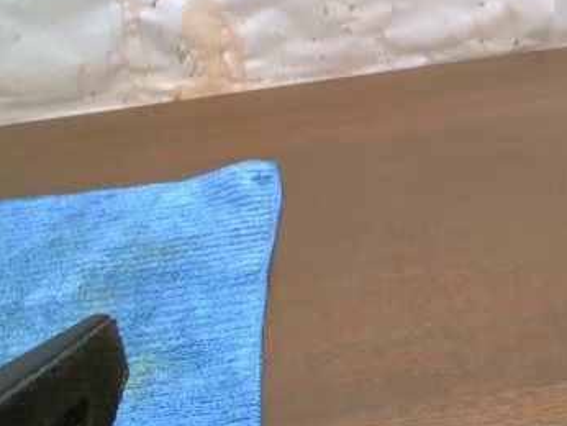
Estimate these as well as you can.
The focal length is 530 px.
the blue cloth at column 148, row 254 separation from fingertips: 12.8 in
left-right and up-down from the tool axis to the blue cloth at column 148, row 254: left: 6.5 in, down: 6.5 in
